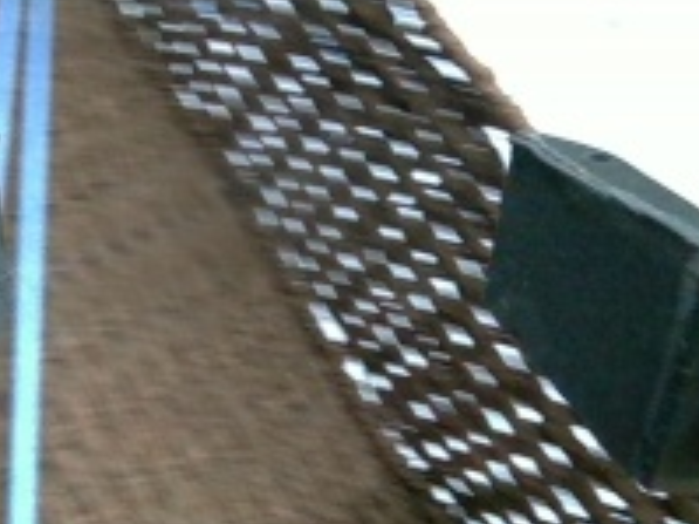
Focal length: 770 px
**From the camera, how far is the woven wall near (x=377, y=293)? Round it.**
I'd estimate 25 centimeters.

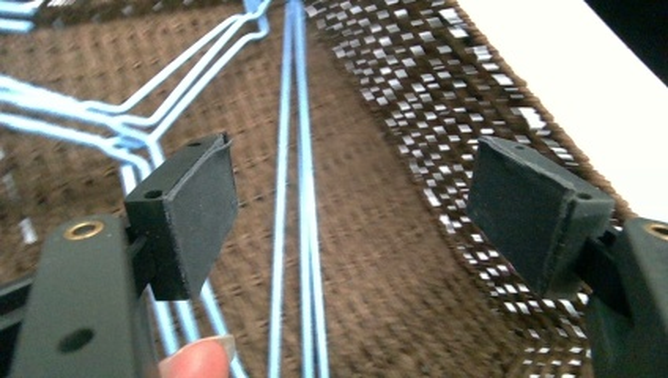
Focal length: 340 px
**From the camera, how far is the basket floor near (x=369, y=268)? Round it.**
I'd estimate 23 centimeters.

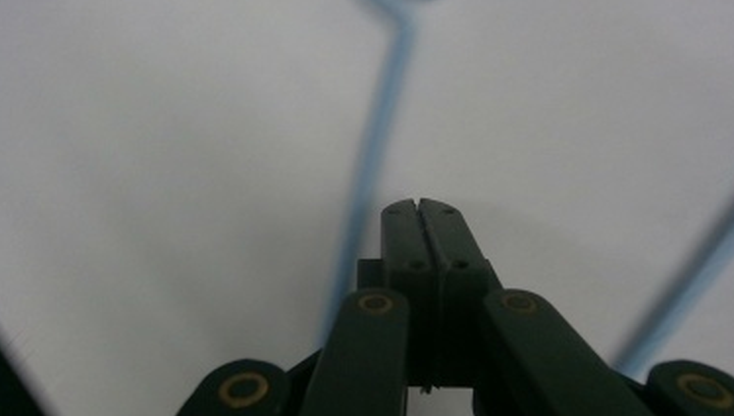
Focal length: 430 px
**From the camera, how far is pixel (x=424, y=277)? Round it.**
I'd estimate 7 centimeters.

